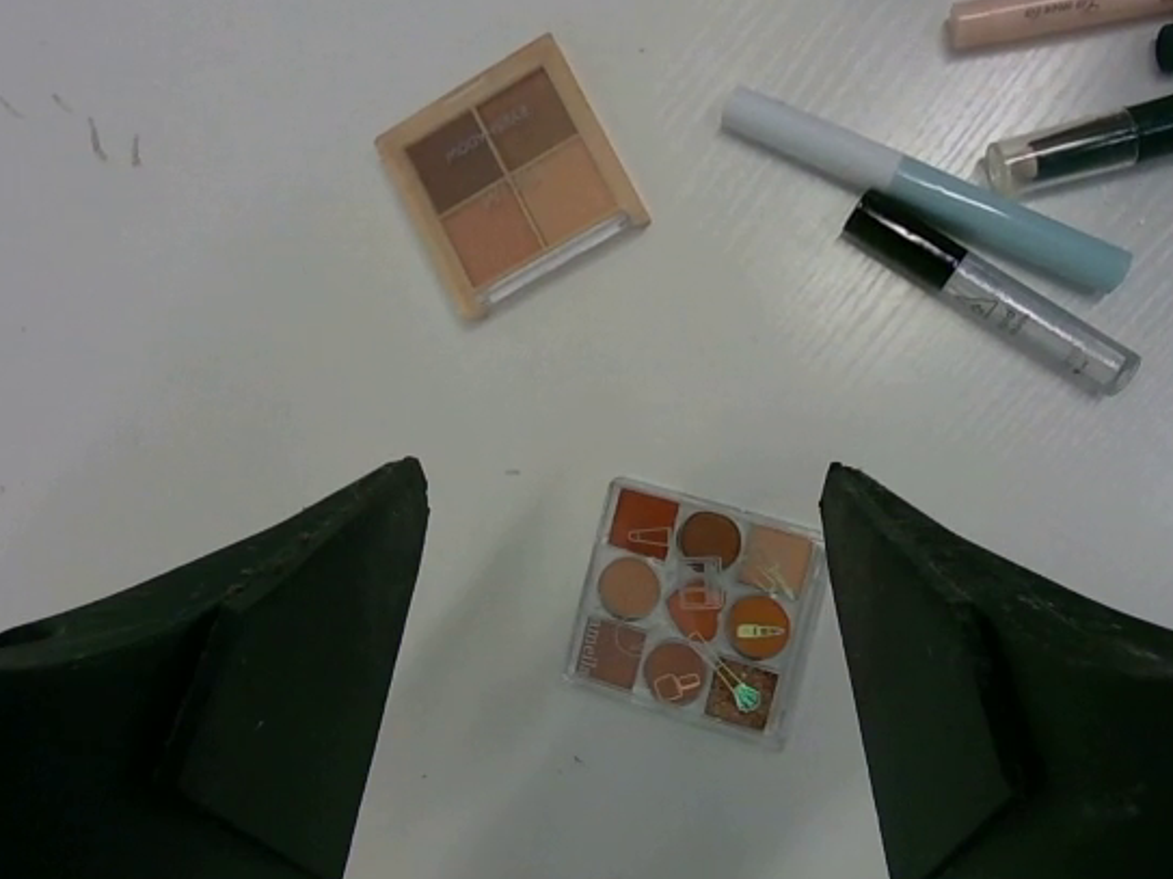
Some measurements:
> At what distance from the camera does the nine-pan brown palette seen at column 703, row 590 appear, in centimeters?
About 25.8 centimeters.
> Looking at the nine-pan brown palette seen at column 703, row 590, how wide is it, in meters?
About 0.071 meters.
